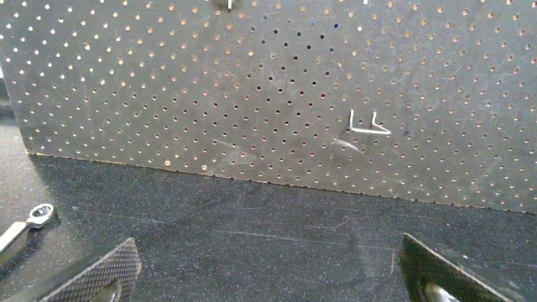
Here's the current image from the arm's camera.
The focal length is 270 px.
Operator question: is the perforated board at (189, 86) on the right of the gripper? True or false?
False

Report the distance the perforated board lies ahead of the fingertips along the gripper's heading.
Approximately 25.7 centimetres

Along the approach axis, how far is the wrench ahead of the jaws?
Approximately 14.4 centimetres

Lateral shift needed to align the end effector with the wrench?
24.8 centimetres left

